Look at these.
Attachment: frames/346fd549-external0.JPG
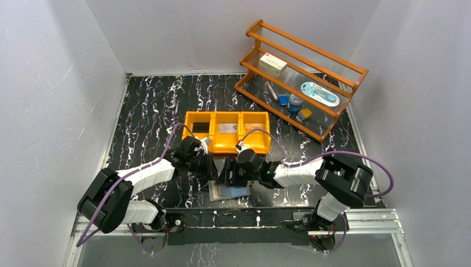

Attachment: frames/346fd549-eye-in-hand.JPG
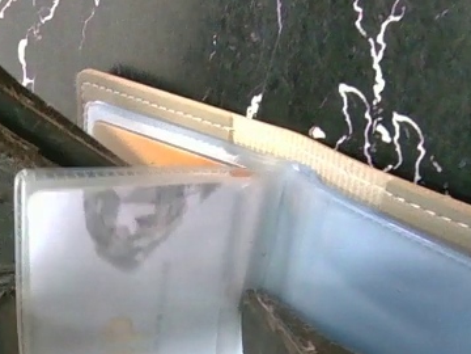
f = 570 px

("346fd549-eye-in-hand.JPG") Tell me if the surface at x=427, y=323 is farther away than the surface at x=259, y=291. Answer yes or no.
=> no
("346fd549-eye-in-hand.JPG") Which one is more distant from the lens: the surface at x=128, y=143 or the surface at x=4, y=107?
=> the surface at x=128, y=143
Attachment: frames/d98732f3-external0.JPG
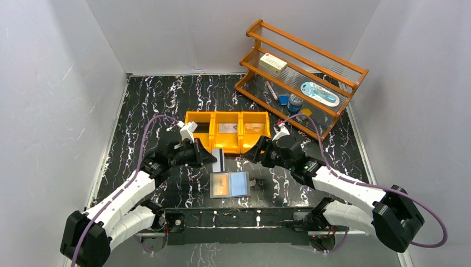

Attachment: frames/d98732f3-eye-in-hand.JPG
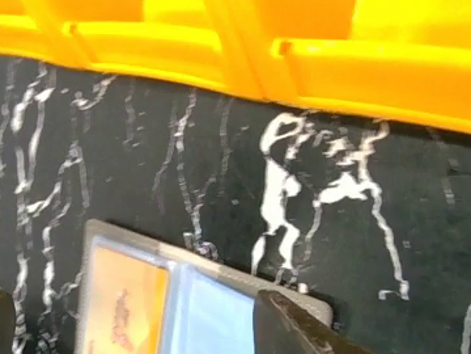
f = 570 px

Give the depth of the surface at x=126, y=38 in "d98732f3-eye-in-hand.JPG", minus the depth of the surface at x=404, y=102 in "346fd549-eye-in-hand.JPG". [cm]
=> 12.8 cm
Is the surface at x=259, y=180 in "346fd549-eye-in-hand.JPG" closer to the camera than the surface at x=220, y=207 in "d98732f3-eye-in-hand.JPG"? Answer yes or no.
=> yes
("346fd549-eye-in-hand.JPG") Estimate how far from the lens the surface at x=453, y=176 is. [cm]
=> ~11.6 cm
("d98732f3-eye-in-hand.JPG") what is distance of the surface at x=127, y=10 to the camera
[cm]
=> ~29.2 cm
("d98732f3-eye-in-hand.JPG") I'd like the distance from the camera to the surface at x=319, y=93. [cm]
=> ~19.8 cm
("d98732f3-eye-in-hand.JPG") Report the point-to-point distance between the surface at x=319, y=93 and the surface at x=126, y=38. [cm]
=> ~9.4 cm
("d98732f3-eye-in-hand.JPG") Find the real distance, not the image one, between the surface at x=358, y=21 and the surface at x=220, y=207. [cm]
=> ~9.9 cm
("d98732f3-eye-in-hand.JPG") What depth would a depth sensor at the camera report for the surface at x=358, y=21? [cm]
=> ~22.7 cm
